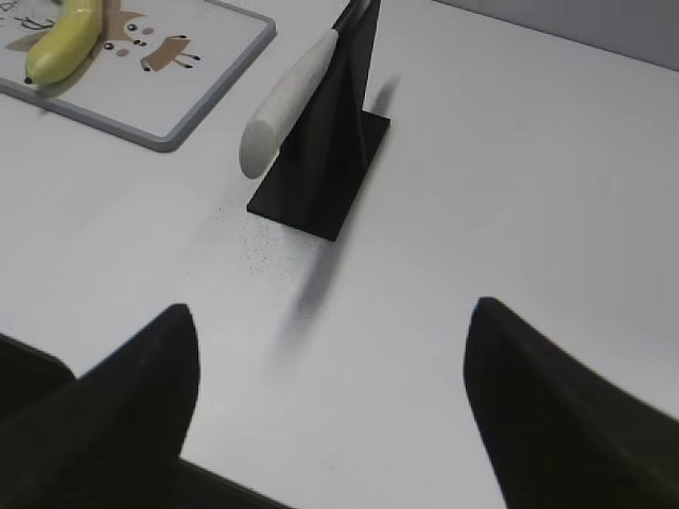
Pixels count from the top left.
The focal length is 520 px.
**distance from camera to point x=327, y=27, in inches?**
22.8 inches

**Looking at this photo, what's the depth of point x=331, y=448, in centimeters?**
32.0 centimeters

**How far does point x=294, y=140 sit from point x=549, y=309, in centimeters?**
22.6 centimeters

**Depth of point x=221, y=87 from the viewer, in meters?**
0.497 meters

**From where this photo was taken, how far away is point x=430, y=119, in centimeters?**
50.7 centimeters

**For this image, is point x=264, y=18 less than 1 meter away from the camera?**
Yes

